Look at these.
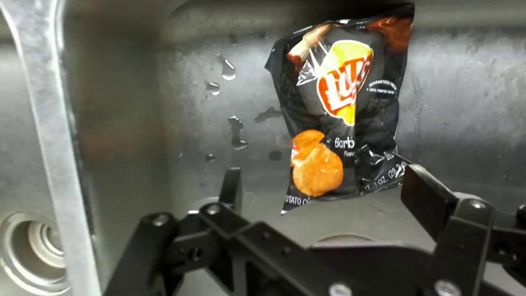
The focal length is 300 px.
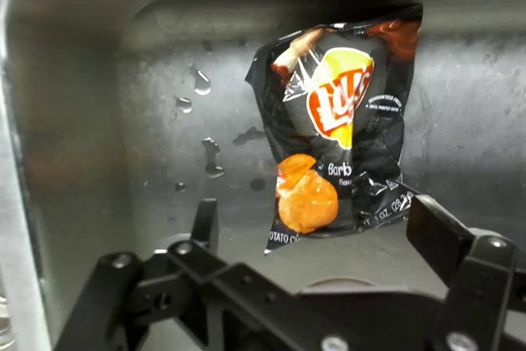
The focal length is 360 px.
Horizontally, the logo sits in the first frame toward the right.
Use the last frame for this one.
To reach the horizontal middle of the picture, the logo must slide left.
